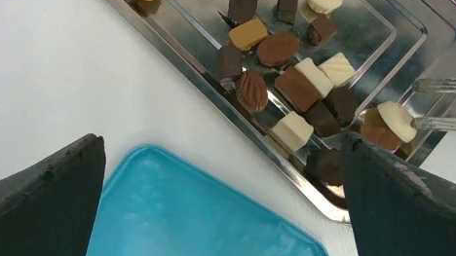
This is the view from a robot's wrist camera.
Q: With pixel x increasing to the right, is the image centre's x minus the steel tray at (422, 28)'s x-coordinate positive or negative?
A: Negative.
Q: Of the two sideways gaps around the steel tray at (422, 28), is the gap to the left border the smaller one?
A: No.
